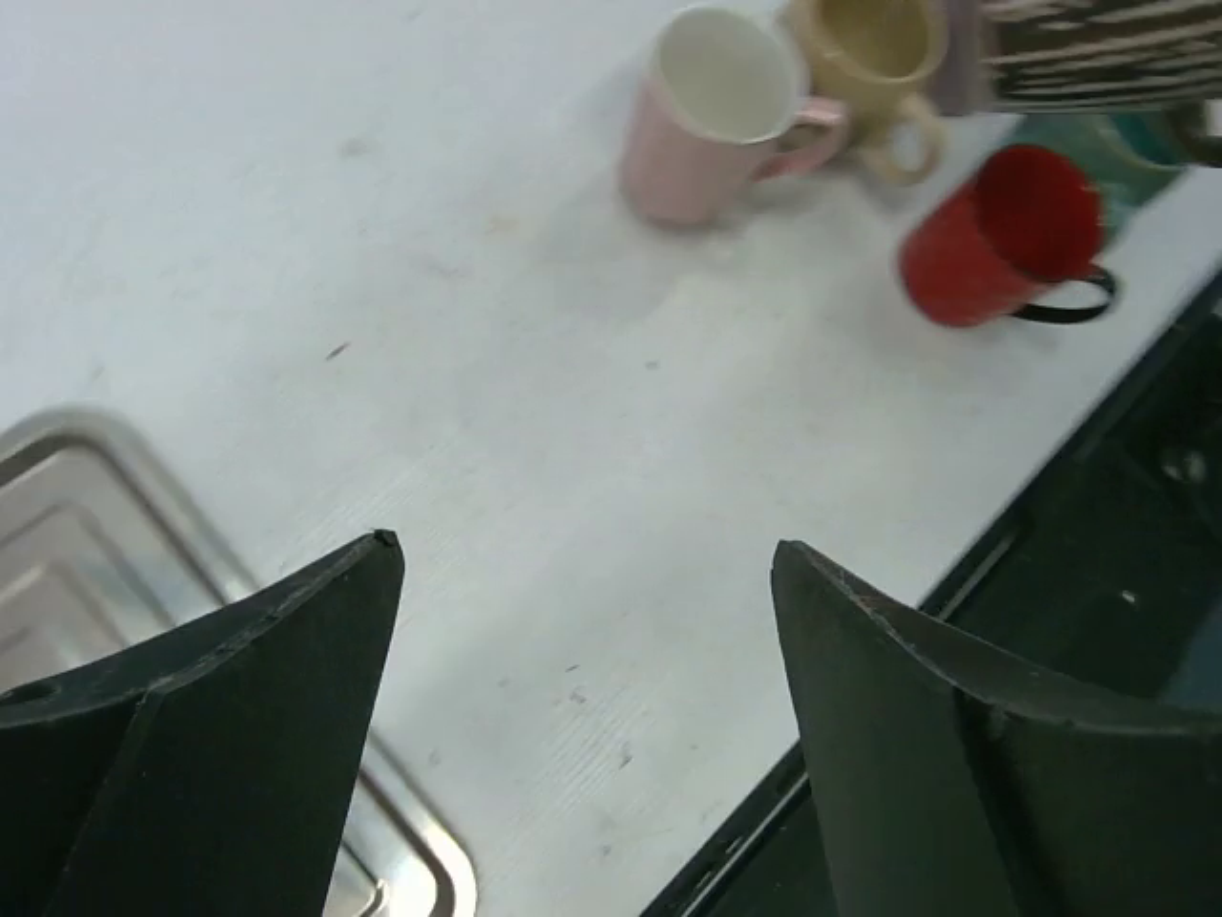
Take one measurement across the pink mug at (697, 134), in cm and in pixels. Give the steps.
Real size ≈ 12.4 cm
Endpoints: (626, 196), (795, 50)
Apparent size = sqrt((795 - 626)^2 + (196 - 50)^2) = 223 px
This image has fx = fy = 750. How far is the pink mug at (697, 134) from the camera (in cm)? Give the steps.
Depth = focal length * real size / apparent size = 750 * 12.4 / 223 = 41.7 cm
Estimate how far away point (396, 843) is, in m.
0.384
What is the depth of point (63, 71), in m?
0.426
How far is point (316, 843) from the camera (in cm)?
11.0
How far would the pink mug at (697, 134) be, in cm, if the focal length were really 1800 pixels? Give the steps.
Depth = focal length * real size / apparent size = 1800 * 12.4 / 223 = 100.1 cm
